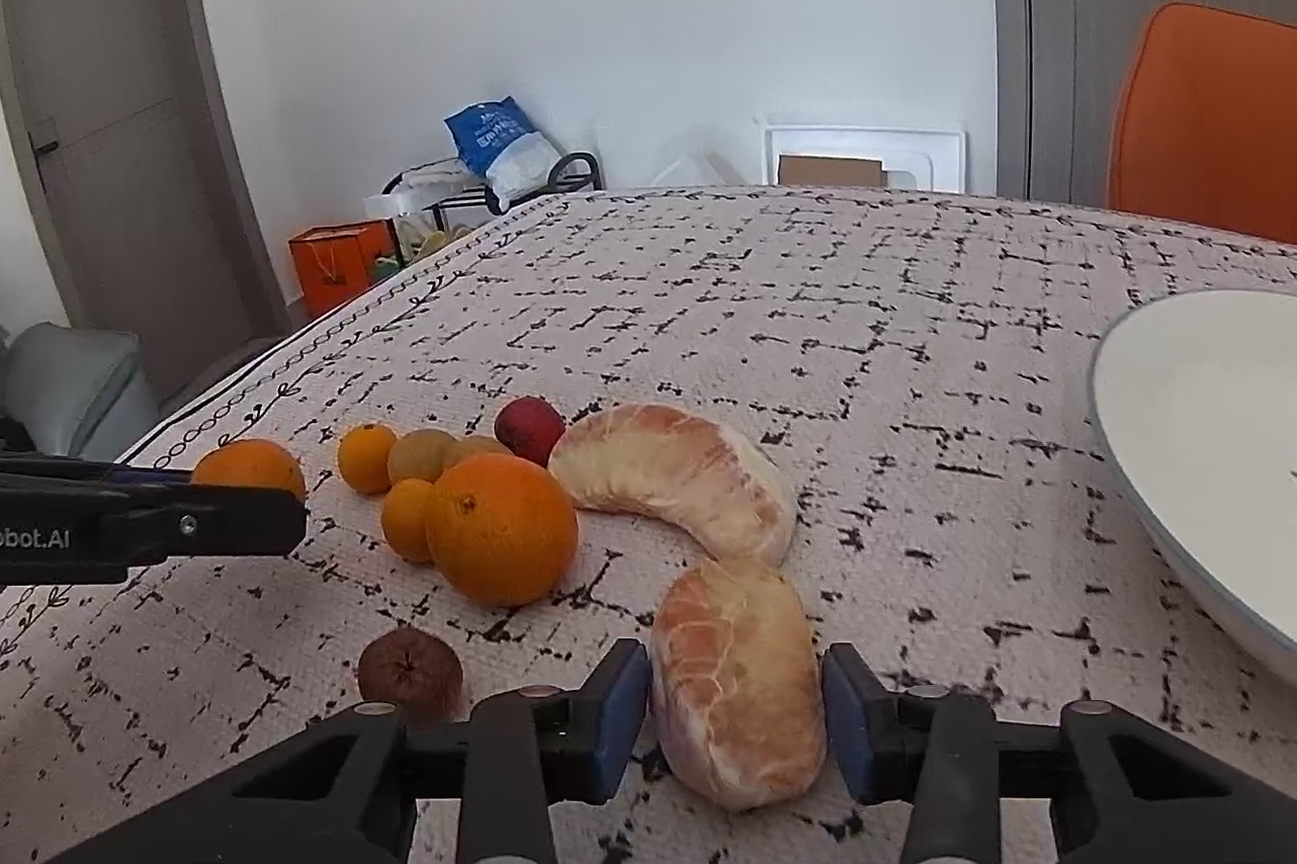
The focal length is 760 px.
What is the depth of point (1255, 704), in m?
0.143
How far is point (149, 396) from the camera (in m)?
1.220
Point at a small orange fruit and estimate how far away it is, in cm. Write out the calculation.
Pixel: (502, 524)
Edge pixels: (502, 455), (502, 606)
Size in pixels = 606 - 455 = 151 px
Actual size: about 4.0 cm
Depth = focal length * actual size / size in pixels = 760 * 4.0 / 151 = 20.1 cm
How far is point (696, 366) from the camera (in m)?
0.286
